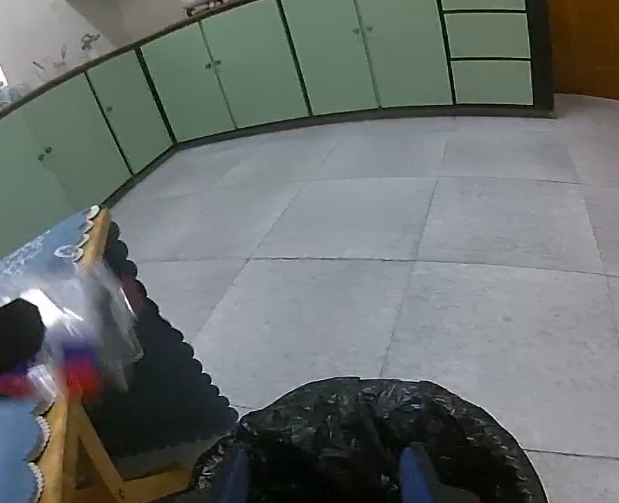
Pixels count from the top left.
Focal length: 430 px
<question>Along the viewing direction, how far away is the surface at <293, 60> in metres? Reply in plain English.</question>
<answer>Seen from the camera, the surface at <293, 60> lies at a depth of 2.03 m.</answer>
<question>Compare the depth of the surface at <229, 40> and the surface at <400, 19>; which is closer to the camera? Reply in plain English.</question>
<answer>Between the surface at <229, 40> and the surface at <400, 19>, the one closer to the camera is the surface at <400, 19>.</answer>
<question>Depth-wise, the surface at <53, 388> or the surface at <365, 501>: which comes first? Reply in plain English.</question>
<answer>In the comparison between the surface at <53, 388> and the surface at <365, 501>, the closer to the camera is the surface at <53, 388>.</answer>
